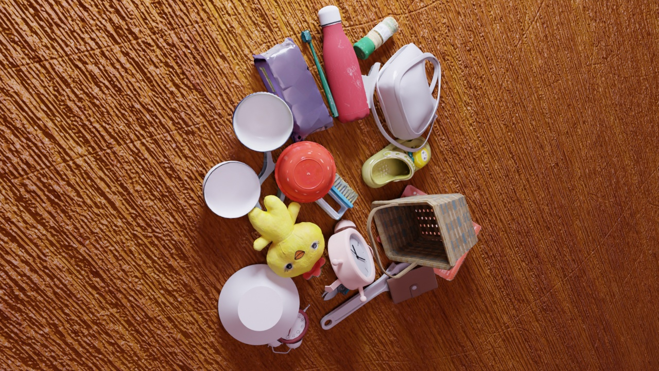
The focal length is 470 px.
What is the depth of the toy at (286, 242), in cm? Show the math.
Endpoints: (277, 197), (278, 275)
Actual size ≈ 16.5 cm
Size in the image = √((278 − 277)² + (275 − 197)²) = 78 px
Depth = focal length × actual size / size in the image = 470 × 16.5 / 78 = 99.4 cm
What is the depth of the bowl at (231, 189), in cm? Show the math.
Endpoints: (202, 189), (260, 189)
Actual size ≈ 11.7 cm
Size in the image = 260 − 202 = 58 px
Depth = focal length × actual size / size in the image = 470 × 11.7 / 58 = 94.8 cm
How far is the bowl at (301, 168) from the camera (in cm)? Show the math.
Endpoints: (305, 140), (305, 203)
Actual size ≈ 12.8 cm
Size in the image = 203 − 140 = 63 px
Depth = focal length × actual size / size in the image = 470 × 12.8 / 63 = 95.5 cm
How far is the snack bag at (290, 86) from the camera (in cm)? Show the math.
Endpoints: (272, 47), (314, 132)
Actual size ≈ 19.4 cm
Size in the image = √((314 − 272)² + (132 − 47)²) = 95 px
Depth = focal length × actual size / size in the image = 470 × 19.4 / 95 = 96.0 cm
